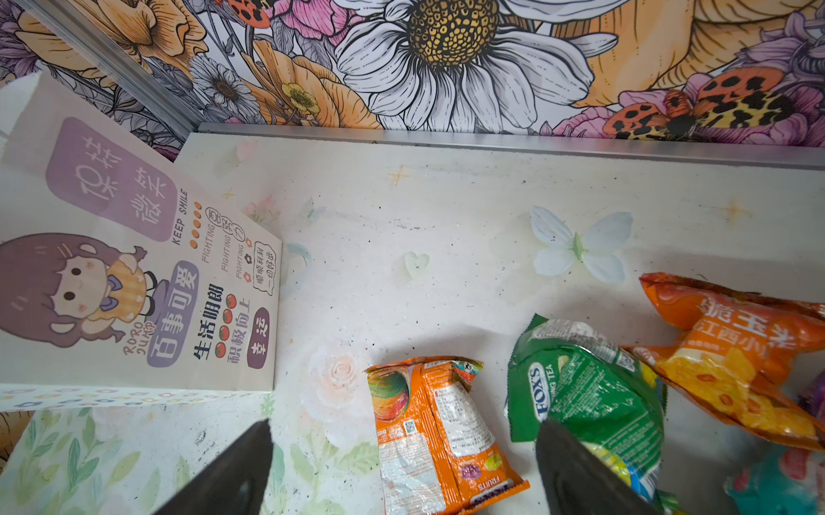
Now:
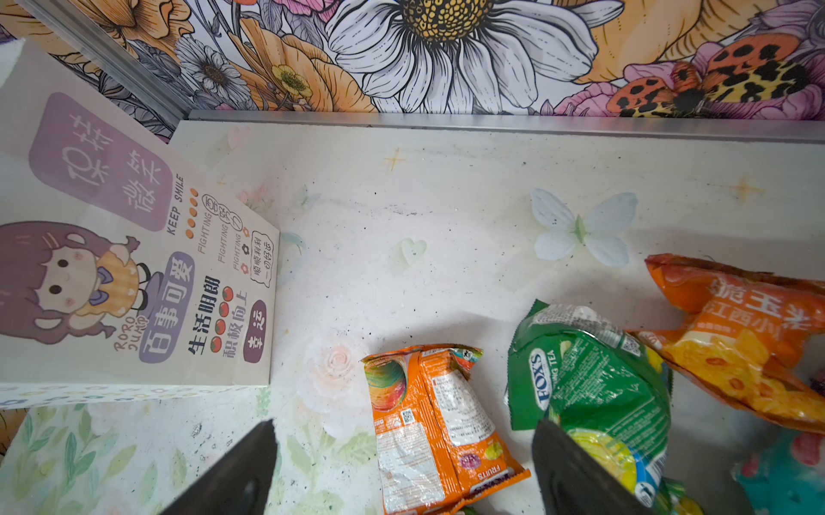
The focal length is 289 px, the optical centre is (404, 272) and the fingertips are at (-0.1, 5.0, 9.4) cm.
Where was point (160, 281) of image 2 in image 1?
[166, 289]
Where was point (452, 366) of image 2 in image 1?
[453, 378]
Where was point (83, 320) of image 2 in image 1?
[94, 325]
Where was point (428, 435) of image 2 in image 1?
[429, 446]
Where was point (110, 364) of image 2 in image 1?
[119, 367]
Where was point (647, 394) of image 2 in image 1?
[641, 409]
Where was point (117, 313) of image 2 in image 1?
[127, 318]
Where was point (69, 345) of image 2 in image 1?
[82, 348]
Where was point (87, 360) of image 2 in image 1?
[99, 363]
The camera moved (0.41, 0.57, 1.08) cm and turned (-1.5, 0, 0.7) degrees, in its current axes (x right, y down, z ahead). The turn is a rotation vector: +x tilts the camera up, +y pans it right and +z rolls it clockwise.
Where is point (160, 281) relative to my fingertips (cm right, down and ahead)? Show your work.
Match in image 1: (166, 289)
Lens distortion: small
With the camera's turn undone = (166, 289) rotated by (1.5, 0, -0.7) degrees = (166, 284)
Parallax in x = 166 − 160 = 6 px, too small to triangulate
Depth by eye ≈ 24.9 cm
Right of the camera ≈ -21.0 cm
Down from the camera ≈ 0.6 cm
From the fingertips = (right, down, depth) − fingertips = (-21.0, 0.6, 24.9) − (-0.1, 5.0, 9.4) = (-20.9, -4.4, 15.5) cm
Between the fingers? no
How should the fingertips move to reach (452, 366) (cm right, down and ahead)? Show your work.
Match in image 1: (453, 378)
Lens distortion: small
With the camera's turn undone = (453, 378) rotated by (1.5, 0, -0.7) degrees = (454, 369)
Parallax in y = 369 − 366 = 3 px, too small to triangulate
Depth by eye ≈ 26.3 cm
Right of the camera ≈ 4.4 cm
Down from the camera ≈ 8.0 cm
From the fingertips = (right, down, depth) − fingertips = (4.4, 8.0, 26.3) − (-0.1, 5.0, 9.4) = (4.5, 3.0, 16.9) cm
Between the fingers? no
